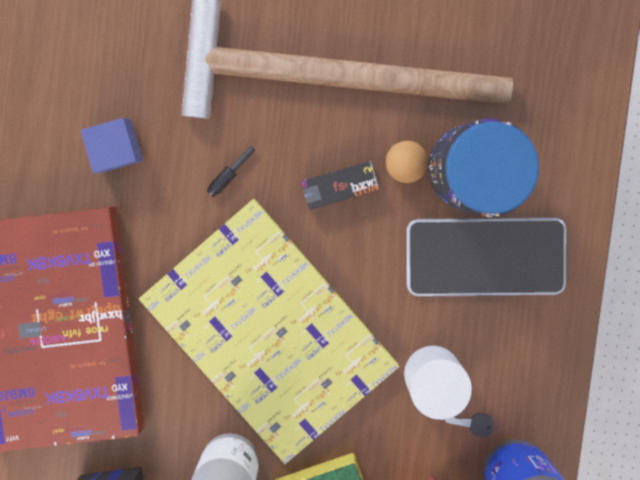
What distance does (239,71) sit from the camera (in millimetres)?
961

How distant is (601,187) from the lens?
0.990 meters

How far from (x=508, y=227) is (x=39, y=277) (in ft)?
1.472

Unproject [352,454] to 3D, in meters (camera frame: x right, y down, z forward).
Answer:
(0.032, 0.210, 1.003)

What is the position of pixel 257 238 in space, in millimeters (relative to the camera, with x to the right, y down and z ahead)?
(-60, -1, 978)

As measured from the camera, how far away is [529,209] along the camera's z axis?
992 mm

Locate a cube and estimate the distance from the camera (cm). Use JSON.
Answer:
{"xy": [111, 145], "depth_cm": 94.7}

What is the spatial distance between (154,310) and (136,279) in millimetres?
38

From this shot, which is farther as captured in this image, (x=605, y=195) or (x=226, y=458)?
(x=605, y=195)

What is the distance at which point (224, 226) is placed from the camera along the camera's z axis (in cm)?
97.7

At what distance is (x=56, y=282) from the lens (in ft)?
3.159

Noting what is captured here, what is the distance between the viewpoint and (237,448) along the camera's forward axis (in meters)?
0.963

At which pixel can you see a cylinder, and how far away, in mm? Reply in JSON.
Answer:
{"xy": [437, 382], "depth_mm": 933}

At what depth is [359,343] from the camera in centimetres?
98.5

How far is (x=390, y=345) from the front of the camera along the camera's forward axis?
100.2cm

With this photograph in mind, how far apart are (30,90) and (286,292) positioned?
0.314 meters

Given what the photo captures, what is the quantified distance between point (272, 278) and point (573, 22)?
1.242ft
